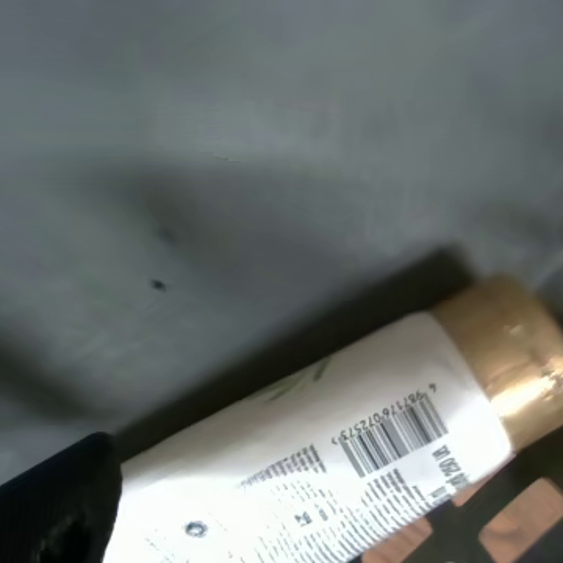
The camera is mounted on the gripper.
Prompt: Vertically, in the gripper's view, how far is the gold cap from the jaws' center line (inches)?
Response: 0.1 inches up

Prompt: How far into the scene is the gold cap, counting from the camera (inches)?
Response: about 5.1 inches

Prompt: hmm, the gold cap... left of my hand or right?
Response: right

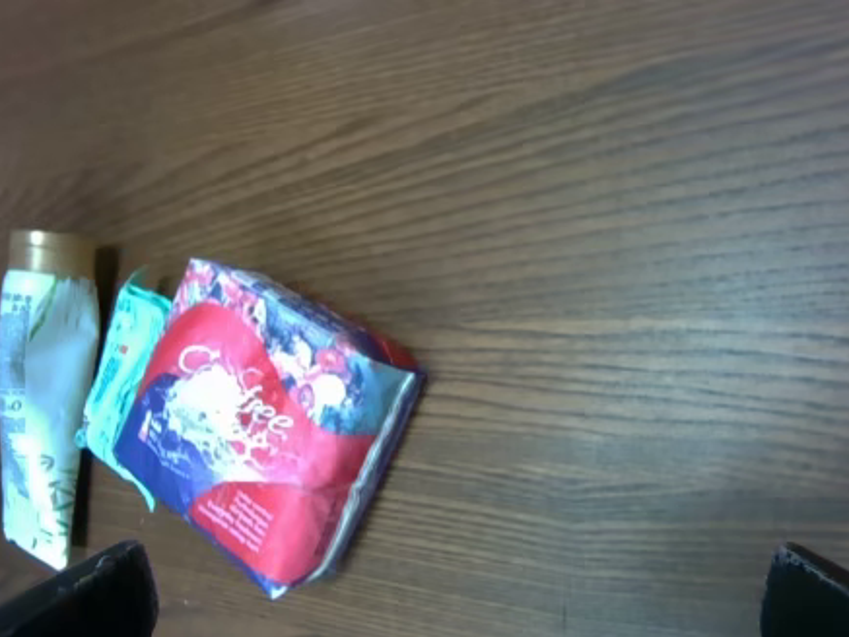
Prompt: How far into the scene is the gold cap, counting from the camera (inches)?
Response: about 15.1 inches

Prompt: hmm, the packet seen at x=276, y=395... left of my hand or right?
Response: left

